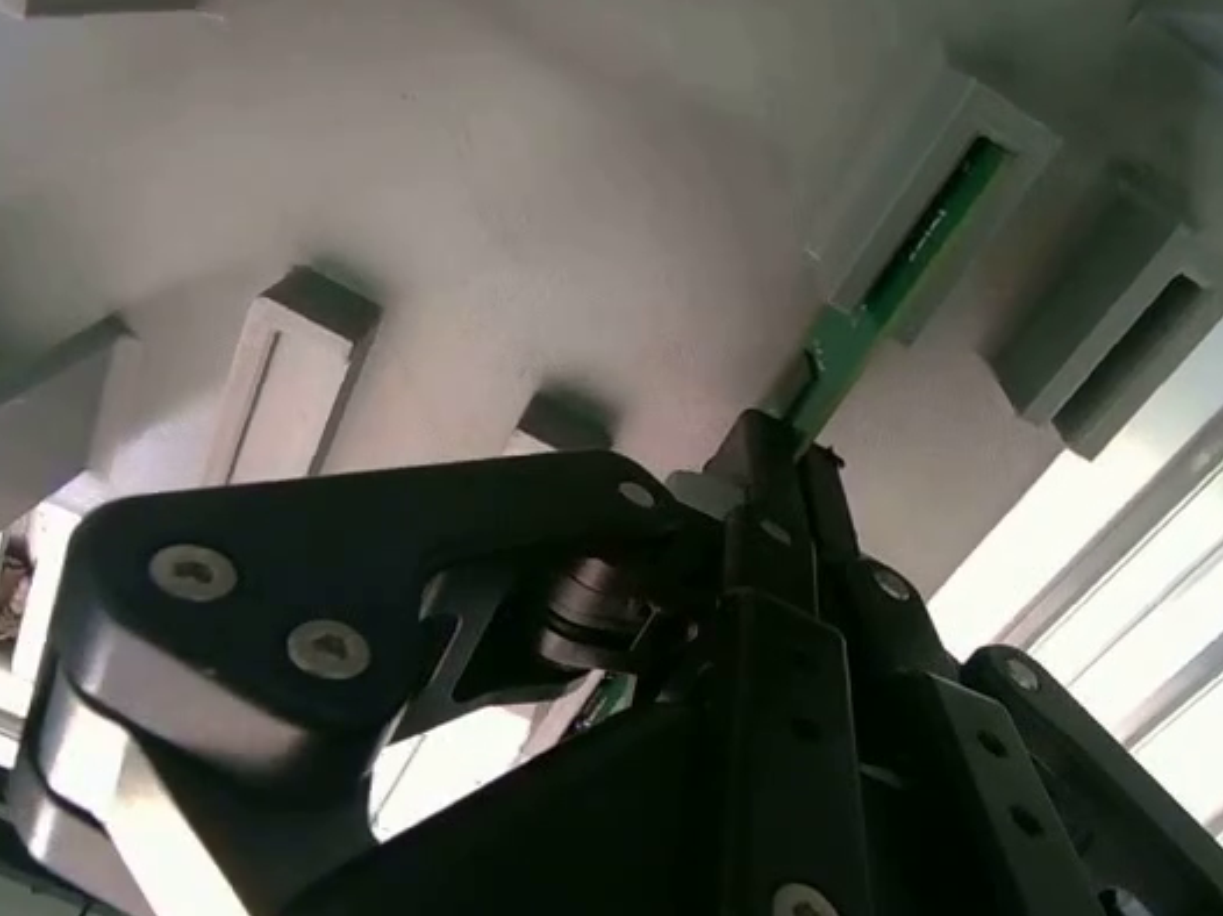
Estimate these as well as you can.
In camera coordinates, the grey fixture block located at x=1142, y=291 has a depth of 0.133 metres.
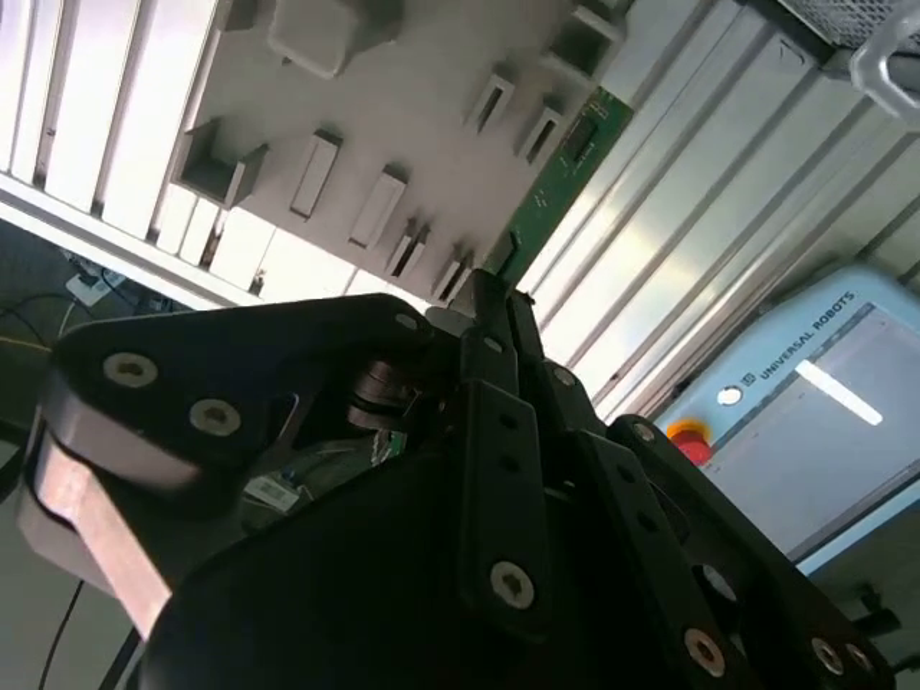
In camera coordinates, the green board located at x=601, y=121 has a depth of 0.154 metres.
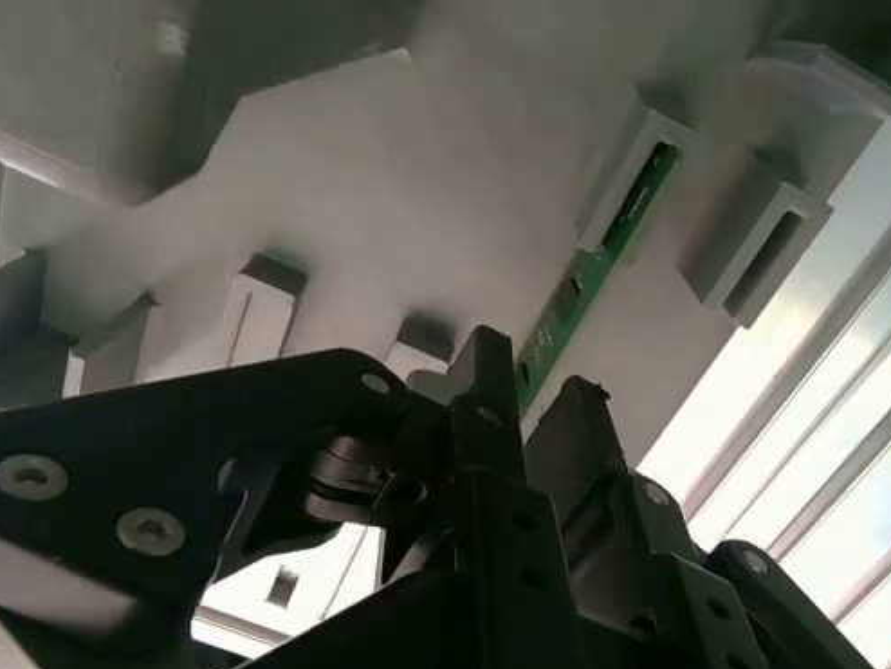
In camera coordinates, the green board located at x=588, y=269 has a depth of 0.188 metres.
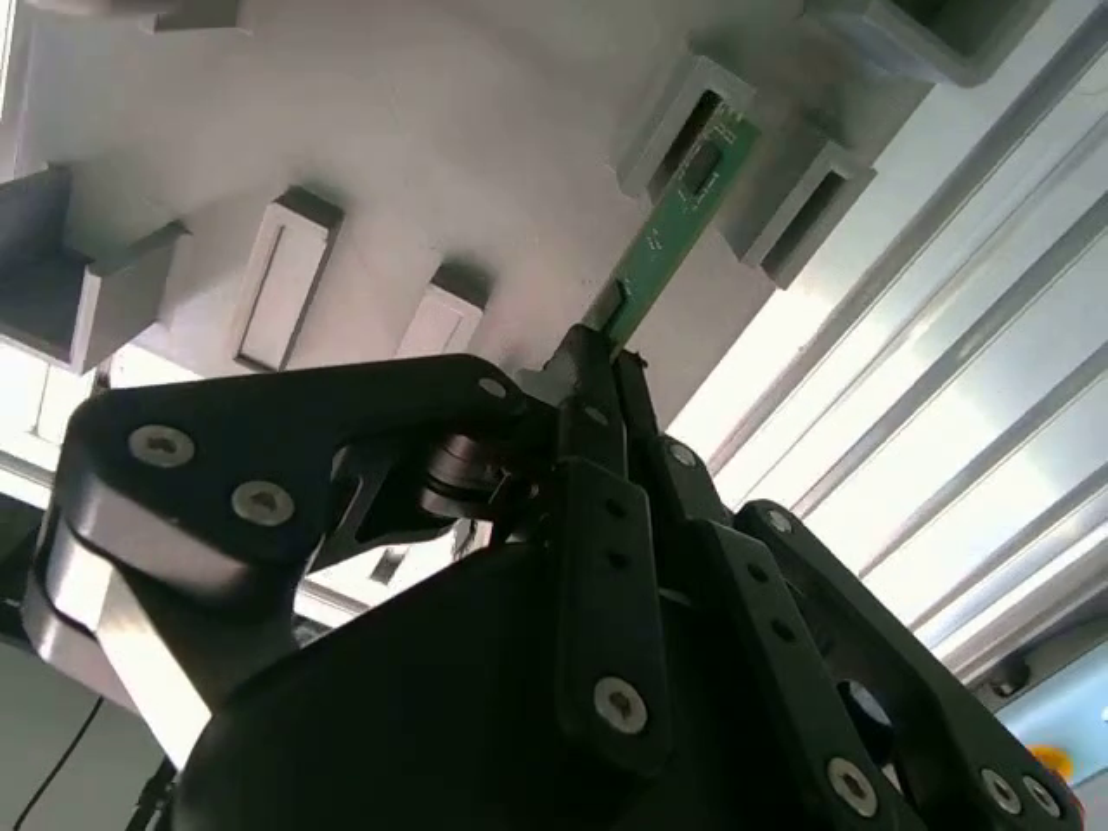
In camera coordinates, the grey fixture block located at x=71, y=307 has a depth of 0.189 metres.
